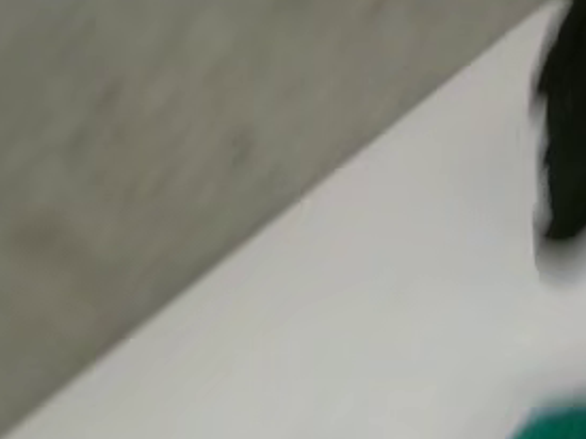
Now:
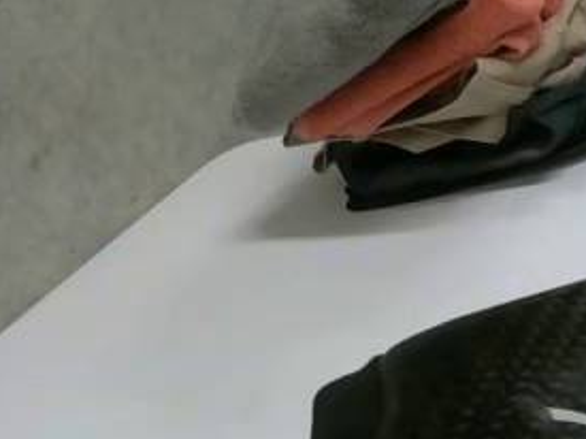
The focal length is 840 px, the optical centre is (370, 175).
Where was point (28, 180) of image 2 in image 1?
[376, 17]
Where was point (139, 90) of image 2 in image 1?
out of view
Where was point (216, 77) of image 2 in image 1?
out of view
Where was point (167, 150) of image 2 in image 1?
out of view
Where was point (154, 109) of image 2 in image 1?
out of view
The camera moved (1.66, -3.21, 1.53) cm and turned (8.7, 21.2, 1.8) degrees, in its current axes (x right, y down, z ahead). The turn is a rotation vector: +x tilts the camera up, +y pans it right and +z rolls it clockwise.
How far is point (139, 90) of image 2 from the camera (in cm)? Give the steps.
In image 1: out of view, so can't triangulate
Estimated depth ≈ 89.3 cm
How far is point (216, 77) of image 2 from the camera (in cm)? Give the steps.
In image 1: out of view, so can't triangulate
Estimated depth ≈ 99.7 cm
